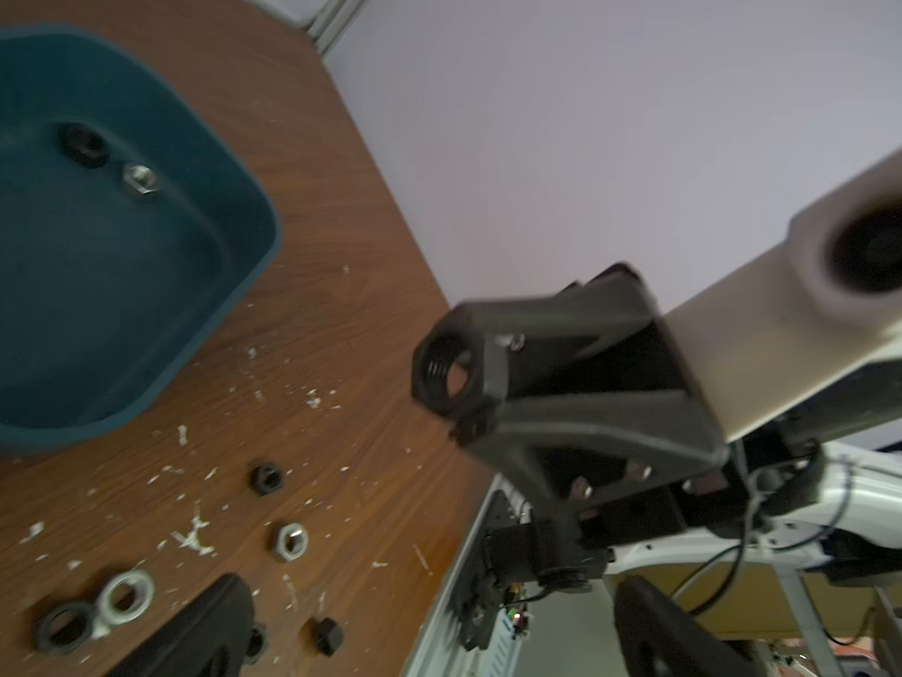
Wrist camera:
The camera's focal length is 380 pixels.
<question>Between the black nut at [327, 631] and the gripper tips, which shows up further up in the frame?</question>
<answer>The gripper tips.</answer>
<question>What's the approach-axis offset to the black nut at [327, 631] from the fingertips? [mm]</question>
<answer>102 millimetres.</answer>
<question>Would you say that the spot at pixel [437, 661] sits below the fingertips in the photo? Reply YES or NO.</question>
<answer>YES.</answer>
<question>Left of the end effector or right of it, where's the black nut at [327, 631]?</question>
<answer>Left.</answer>
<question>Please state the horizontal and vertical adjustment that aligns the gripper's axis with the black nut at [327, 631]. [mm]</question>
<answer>Left by 72 millimetres, down by 192 millimetres.</answer>
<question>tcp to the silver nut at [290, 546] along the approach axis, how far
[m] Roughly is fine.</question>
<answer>0.14 metres.</answer>
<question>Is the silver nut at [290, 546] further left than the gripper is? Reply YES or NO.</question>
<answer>YES.</answer>
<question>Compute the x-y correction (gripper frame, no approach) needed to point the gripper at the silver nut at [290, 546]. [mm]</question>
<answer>Left by 105 millimetres, down by 155 millimetres.</answer>
